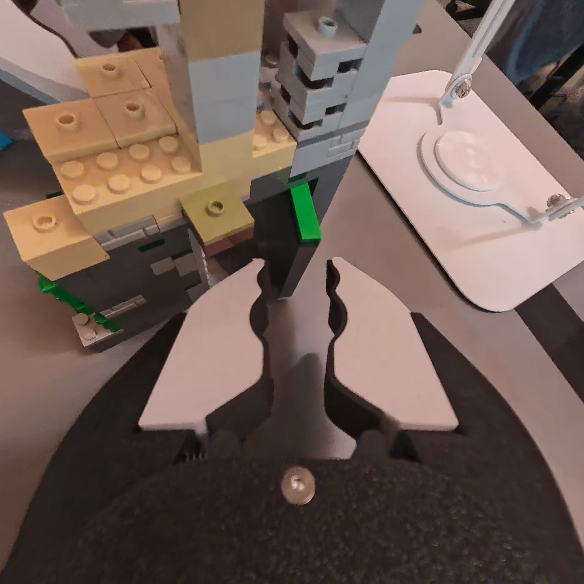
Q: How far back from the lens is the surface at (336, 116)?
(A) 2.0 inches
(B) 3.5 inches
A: B
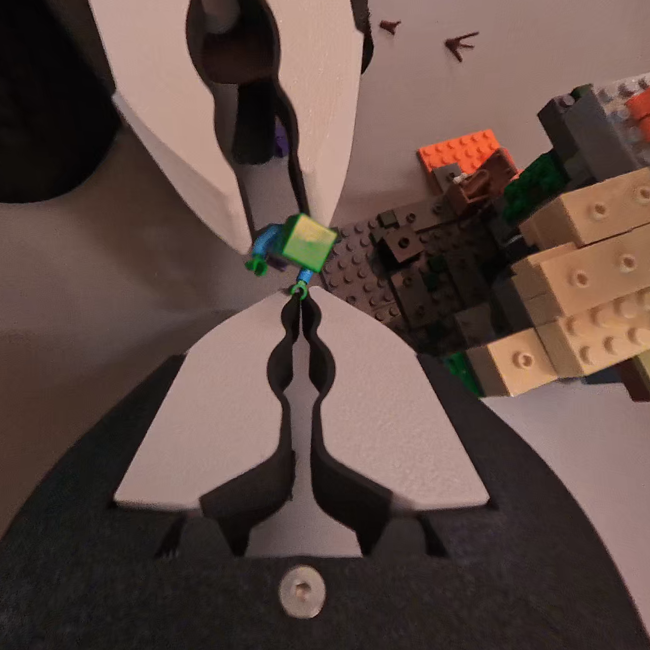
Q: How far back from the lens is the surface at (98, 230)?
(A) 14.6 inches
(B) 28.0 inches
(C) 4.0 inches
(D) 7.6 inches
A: D
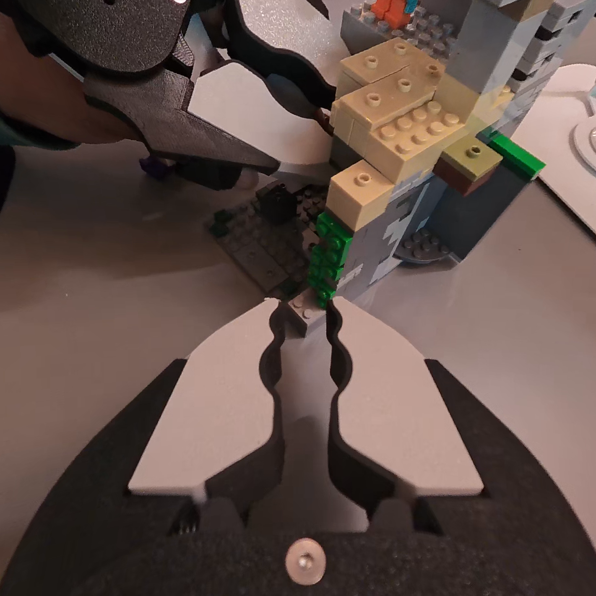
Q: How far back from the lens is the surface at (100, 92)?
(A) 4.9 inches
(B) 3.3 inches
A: A
